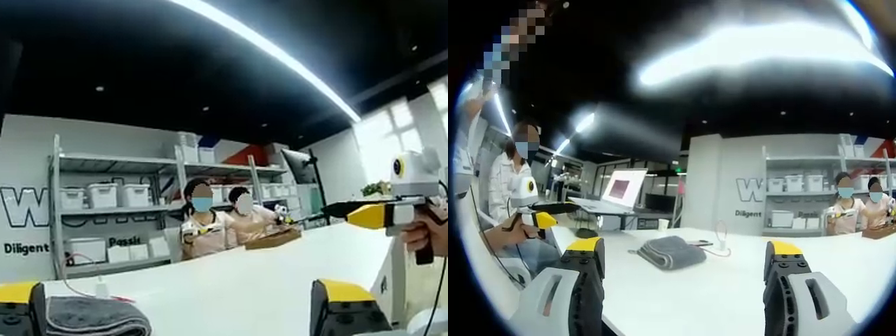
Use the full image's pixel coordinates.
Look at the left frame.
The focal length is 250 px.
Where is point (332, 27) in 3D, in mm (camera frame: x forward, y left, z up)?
(2507, -1416, 1677)

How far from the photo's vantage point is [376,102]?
4618 millimetres

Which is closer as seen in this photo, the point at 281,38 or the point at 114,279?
the point at 114,279

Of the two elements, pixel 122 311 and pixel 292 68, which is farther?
pixel 292 68

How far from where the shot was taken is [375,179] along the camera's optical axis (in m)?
4.78

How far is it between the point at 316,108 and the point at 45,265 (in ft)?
15.99

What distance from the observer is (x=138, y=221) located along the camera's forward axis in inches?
121.19

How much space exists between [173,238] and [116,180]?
4.645ft

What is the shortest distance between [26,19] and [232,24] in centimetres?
182.8

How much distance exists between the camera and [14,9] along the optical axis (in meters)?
1.19

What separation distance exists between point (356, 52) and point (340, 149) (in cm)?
276.4

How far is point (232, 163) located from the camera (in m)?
4.63

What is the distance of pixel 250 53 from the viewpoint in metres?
2.75

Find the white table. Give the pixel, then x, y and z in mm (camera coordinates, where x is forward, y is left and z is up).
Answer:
[241, 330], at (333, -40, -252)

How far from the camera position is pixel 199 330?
35.3 cm

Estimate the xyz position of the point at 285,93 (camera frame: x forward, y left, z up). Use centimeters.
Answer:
(372.3, -99.4, 115.9)

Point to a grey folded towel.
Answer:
[90, 324]

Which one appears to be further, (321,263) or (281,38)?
(281,38)

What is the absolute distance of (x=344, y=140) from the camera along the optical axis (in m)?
5.34
